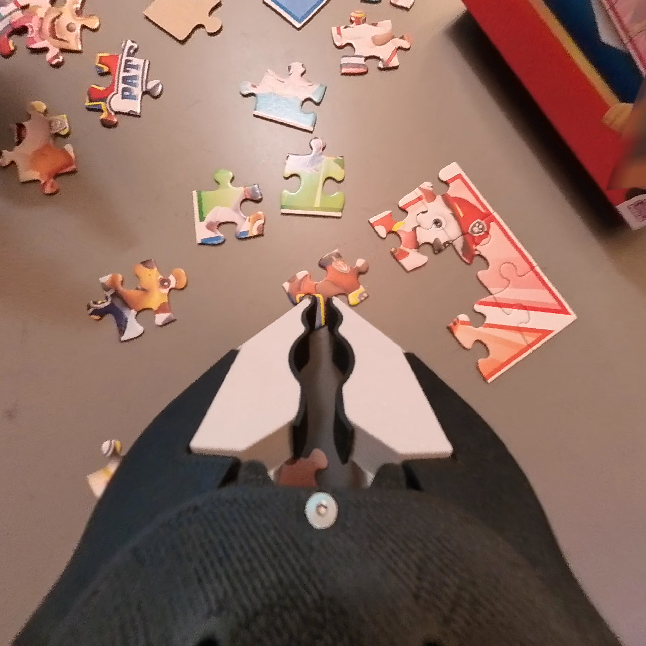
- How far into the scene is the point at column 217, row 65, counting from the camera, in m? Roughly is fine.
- Approximately 0.17 m.
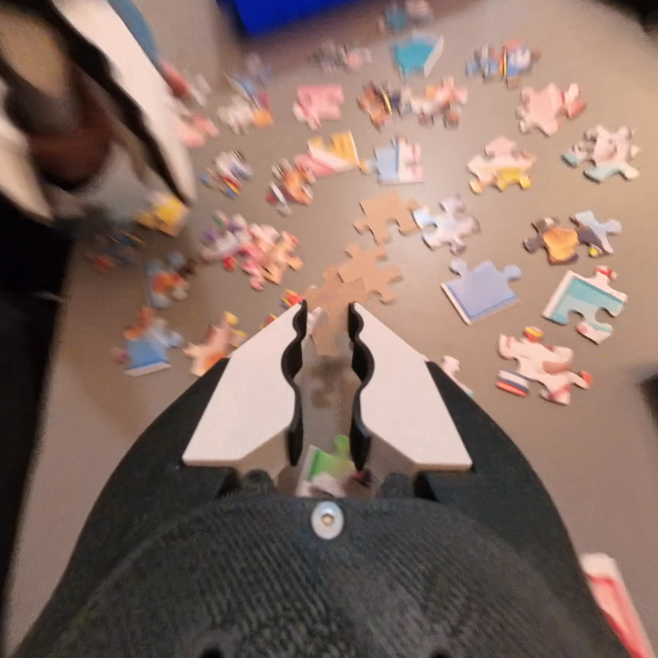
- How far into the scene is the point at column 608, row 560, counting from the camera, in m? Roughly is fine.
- Approximately 0.14 m.
